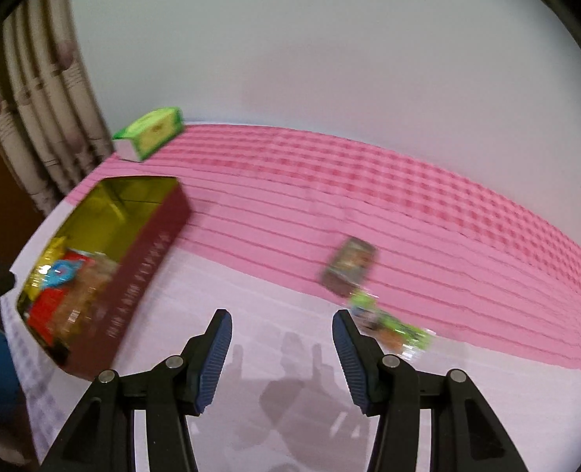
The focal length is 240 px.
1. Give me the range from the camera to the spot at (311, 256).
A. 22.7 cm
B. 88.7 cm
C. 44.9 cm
A
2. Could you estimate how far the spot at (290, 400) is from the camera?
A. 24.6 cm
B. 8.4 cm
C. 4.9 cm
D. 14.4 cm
D
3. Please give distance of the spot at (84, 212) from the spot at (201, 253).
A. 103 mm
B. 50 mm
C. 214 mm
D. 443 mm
C
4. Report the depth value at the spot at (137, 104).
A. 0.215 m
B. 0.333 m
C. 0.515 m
C
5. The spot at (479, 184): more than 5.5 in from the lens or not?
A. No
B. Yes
B
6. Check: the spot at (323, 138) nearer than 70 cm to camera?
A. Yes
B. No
A
